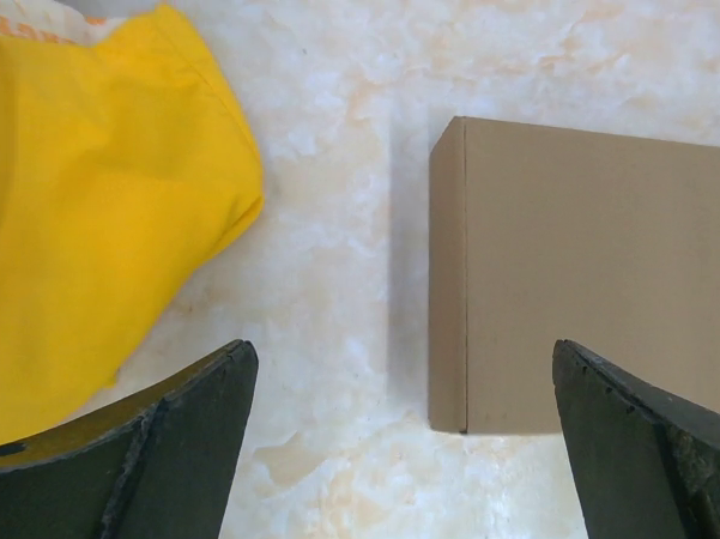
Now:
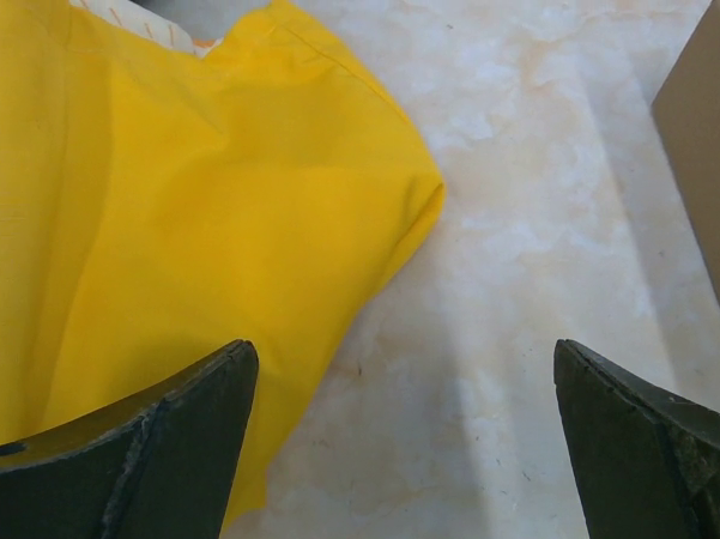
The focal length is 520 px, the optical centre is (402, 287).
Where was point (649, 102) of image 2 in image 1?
[430, 150]
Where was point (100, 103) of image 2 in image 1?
[10, 112]
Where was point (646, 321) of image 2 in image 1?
[381, 304]
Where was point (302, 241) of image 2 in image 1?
[154, 232]
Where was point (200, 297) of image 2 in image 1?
[79, 262]
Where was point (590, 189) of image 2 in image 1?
[371, 208]
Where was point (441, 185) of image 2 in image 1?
[260, 198]
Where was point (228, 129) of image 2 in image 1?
[109, 126]
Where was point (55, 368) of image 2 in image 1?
out of view
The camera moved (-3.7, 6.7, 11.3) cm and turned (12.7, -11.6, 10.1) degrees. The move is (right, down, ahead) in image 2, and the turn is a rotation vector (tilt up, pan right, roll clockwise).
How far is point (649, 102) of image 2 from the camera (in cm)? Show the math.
In image 1: (430, 150)
Lens distortion: small
With the camera's turn undone = (430, 150) rotated by (-12.7, 11.6, -10.1) degrees = (521, 254)
Disparity in y = 254 − 102 = 152 px
Pixels from centre = 254 − 287 = -33 px
Depth = (focal length × move down − pixels from centre × move ahead) ÷ disparity = (520 × 6.7 − (-33) × 11.3) ÷ 152 = (3484 − (-372.9)) ÷ 152 = 3856.9 ÷ 152 = 25.4 cm
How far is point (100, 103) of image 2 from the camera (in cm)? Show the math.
In image 1: (10, 112)
Lens distortion: small
With the camera's turn undone = (10, 112) rotated by (-12.7, 11.6, -10.1) degrees = (153, 297)
Disparity in y = 297 − 103 = 194 px
Pixels from centre = 297 − 287 = 10 px
Depth = (focal length × move down − pixels from centre × move ahead) ÷ disparity = (520 × 6.7 − 10 × 11.3) ÷ 194 = (3484 − 113) ÷ 194 = 3371 ÷ 194 = 17.4 cm
